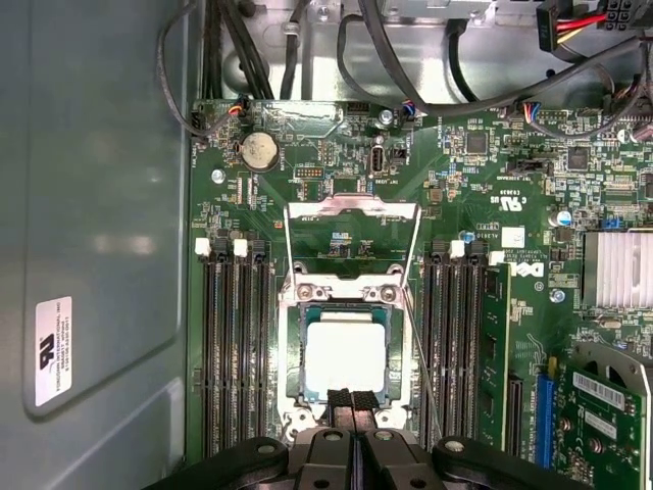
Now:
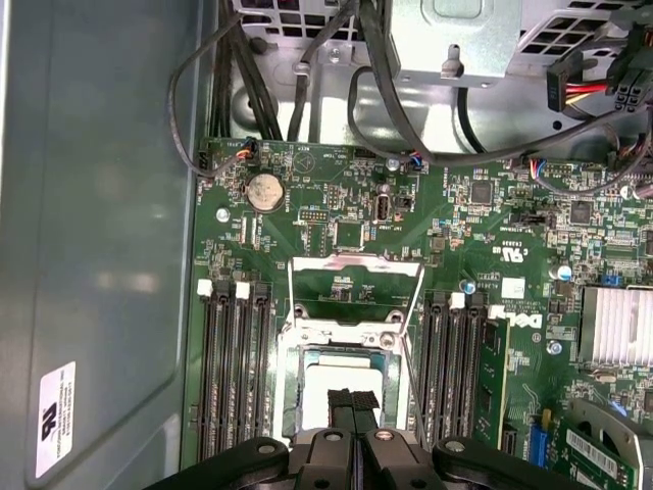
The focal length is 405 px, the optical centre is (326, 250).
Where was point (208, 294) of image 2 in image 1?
[206, 254]
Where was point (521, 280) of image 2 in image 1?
[521, 229]
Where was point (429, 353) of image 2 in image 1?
[431, 306]
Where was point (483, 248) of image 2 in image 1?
[480, 198]
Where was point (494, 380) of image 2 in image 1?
[497, 326]
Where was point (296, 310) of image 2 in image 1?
[295, 268]
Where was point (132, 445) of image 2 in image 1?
[134, 398]
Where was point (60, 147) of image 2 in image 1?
[46, 72]
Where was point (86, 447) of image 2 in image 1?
[86, 388]
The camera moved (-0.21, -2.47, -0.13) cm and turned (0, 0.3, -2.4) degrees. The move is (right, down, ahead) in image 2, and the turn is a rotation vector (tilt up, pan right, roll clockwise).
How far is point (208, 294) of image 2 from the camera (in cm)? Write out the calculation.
In image 1: (206, 254)
Lens distortion: small
With the camera's turn undone = (206, 254) rotated by (0, -0.3, 2.4) degrees = (204, 249)
Disparity in y = 249 - 294 = -45 px
Pixels from centre = 249 - 250 = -1 px
Depth = (focal length · move down - pixels from centre · move ahead) / disparity = (405 · (-2.47) - (-1) · (-0.13)) / (-45) = (-1000.35 - 0.13) / (-45) = -1000.48 / (-45) = 22.2 cm
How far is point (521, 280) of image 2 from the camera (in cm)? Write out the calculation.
In image 1: (521, 229)
Lens distortion: small
With the camera's turn undone = (521, 229) rotated by (0, -0.3, 2.4) degrees = (519, 237)
Disparity in y = 237 - 280 = -43 px
Pixels from centre = 237 - 250 = -13 px
Depth = (focal length · move down - pixels from centre · move ahead) / disparity = (405 · (-2.47) - (-13) · (-0.13)) / (-43) = (-1000.35 - 1.69) / (-43) = -1002.04 / (-43) = 23.3 cm
